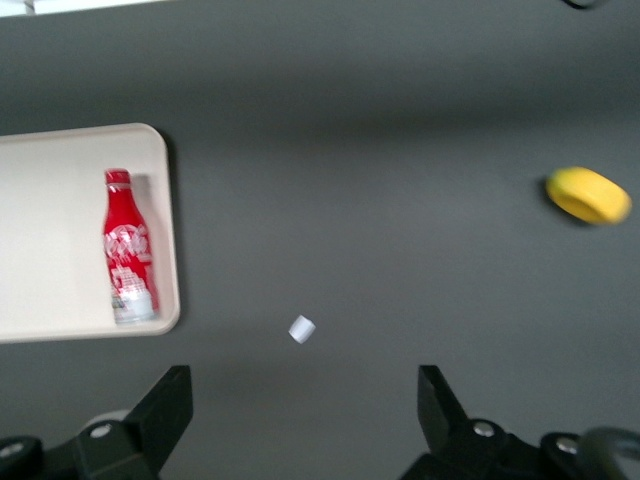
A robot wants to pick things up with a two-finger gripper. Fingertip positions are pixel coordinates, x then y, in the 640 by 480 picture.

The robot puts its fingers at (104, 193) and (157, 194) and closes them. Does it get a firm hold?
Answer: No

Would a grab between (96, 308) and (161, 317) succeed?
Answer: No

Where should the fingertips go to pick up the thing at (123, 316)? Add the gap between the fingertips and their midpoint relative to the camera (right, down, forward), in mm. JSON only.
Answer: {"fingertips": [[102, 248], [164, 248]], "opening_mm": 83, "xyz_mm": [-247, 10, 494]}

